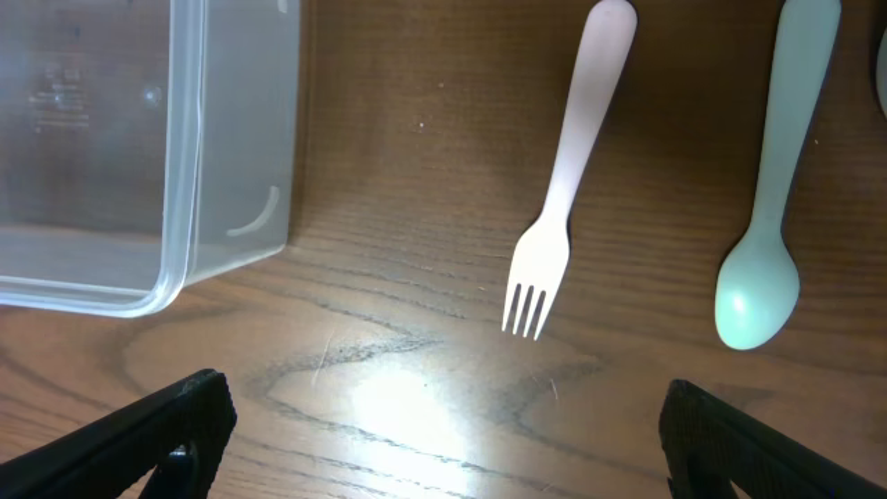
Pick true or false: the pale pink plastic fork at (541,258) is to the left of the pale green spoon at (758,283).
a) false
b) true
b
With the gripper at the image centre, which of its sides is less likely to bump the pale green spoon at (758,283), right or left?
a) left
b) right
a
